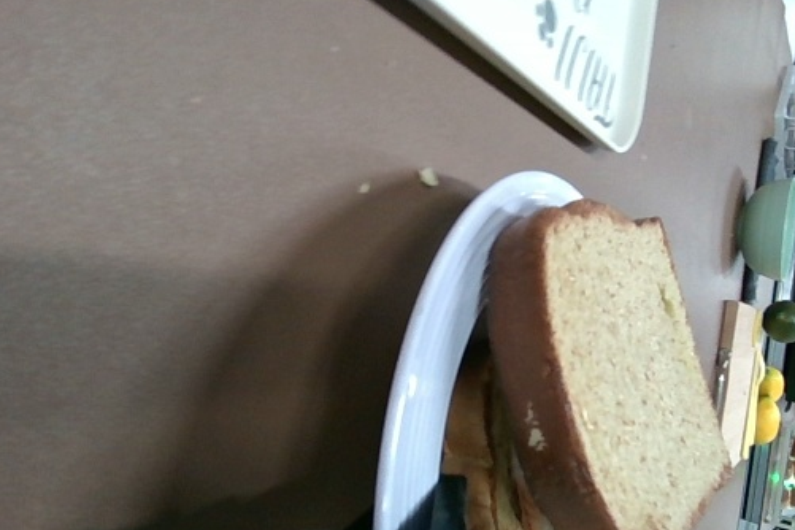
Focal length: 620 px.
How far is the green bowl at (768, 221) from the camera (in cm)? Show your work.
Real span ≈ 11.8 cm
Opposite edges: (768, 183), (768, 276)
Span in the image = 276 − 183 = 93 px
Depth = focal length × real span ÷ span in the image = 620 × 11.8 ÷ 93 = 78.7 cm
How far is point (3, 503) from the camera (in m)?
0.109
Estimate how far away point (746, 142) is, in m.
0.769
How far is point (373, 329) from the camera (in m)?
0.192
